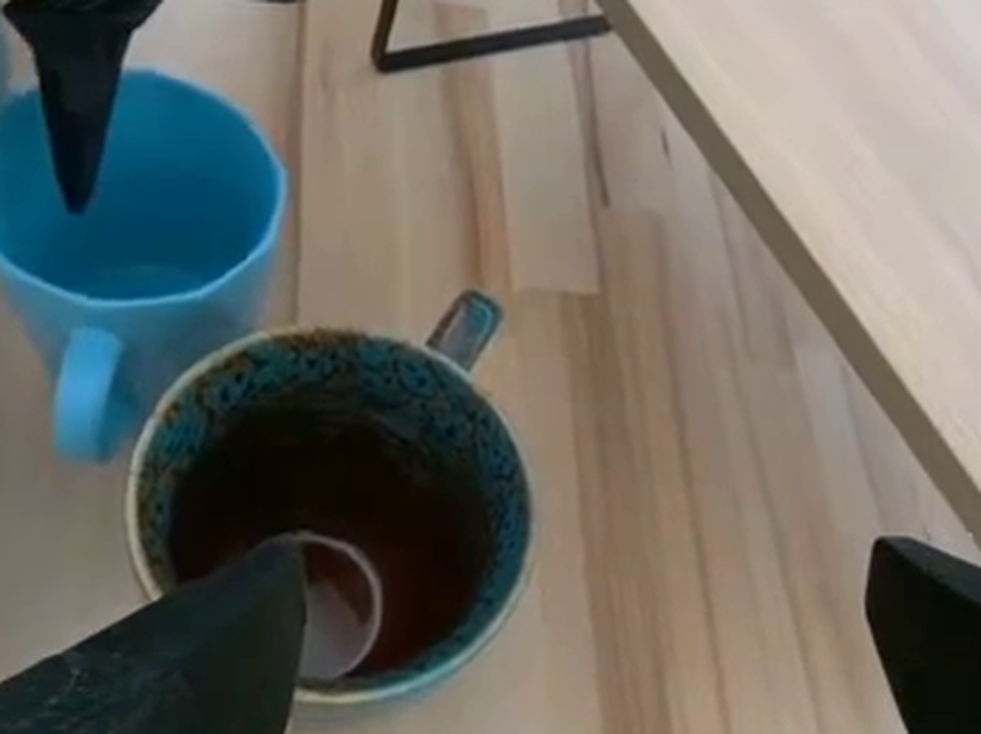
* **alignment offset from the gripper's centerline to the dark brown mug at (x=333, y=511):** left 0.07 meters, down 0.08 meters
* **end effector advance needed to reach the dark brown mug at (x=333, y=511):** 0.18 meters
